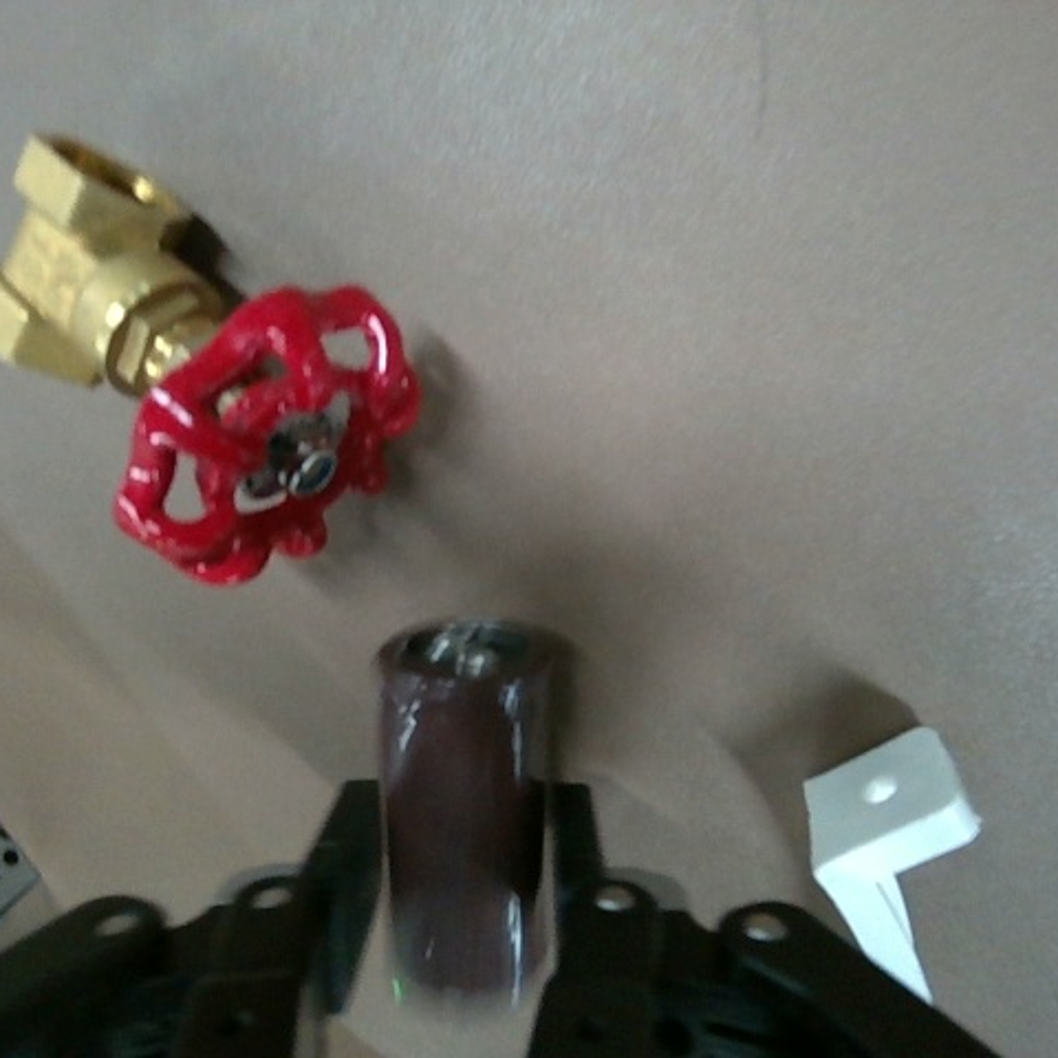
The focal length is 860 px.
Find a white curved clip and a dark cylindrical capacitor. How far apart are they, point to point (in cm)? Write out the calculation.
White curved clip: at (893, 810), depth ≈ 13.3 cm
Dark cylindrical capacitor: at (461, 682), depth ≈ 13.4 cm
Offset in the image plane ≈ 7.1 cm
Depth offset = 13.4 - 13.3 = 0.1 cm
Total distance = √(offset in the image plane² + depth offset²) = √(7.1² + 0.1²) = 7.1 cm
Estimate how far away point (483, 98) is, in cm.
13.7
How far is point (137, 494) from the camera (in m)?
0.114
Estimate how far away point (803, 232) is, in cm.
13.3
